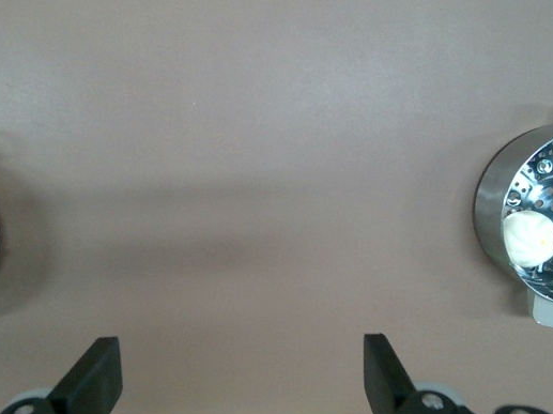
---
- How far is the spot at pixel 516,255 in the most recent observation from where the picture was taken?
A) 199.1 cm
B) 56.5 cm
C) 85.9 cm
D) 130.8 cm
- B
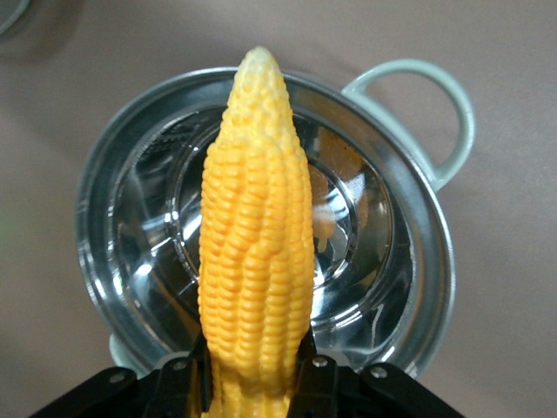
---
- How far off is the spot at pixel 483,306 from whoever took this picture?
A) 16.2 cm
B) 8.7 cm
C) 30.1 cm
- C
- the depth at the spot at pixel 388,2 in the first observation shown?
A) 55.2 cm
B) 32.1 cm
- A
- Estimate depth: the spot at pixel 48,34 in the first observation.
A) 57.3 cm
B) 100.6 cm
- A
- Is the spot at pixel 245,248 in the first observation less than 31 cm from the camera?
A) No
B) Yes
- A
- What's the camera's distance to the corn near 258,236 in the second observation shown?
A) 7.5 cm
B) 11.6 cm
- B
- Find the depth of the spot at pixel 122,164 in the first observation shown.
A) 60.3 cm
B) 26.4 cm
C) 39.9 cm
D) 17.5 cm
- A
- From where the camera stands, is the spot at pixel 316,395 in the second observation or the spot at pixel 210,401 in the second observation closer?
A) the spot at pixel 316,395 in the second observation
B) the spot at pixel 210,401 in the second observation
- A
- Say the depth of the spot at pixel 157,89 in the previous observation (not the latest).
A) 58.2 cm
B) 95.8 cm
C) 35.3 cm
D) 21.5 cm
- A
